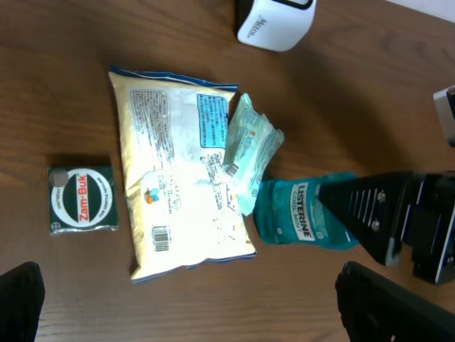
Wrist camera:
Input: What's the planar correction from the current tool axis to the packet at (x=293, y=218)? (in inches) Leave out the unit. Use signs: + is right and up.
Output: [4.3, -4.3]
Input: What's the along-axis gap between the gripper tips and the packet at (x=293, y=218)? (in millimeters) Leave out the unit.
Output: 191
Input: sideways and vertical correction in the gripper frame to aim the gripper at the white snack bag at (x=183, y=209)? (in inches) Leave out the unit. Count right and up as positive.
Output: [-0.2, -3.8]
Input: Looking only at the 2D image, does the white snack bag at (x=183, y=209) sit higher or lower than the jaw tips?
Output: Higher
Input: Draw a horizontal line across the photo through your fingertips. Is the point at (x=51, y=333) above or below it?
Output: Below
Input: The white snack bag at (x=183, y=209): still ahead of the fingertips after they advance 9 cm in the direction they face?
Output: Yep
